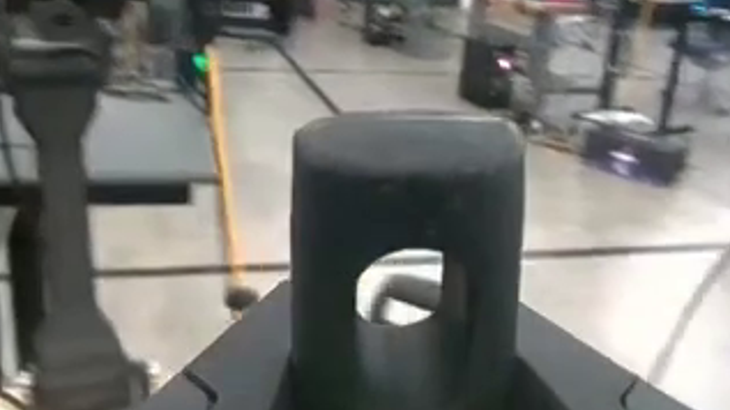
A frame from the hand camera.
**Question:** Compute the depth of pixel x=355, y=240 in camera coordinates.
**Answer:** Pixel x=355, y=240 sits about 8 cm away.

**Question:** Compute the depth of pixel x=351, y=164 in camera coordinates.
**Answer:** Pixel x=351, y=164 sits about 7 cm away.

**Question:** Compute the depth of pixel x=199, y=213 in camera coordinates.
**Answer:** Pixel x=199, y=213 sits about 354 cm away.

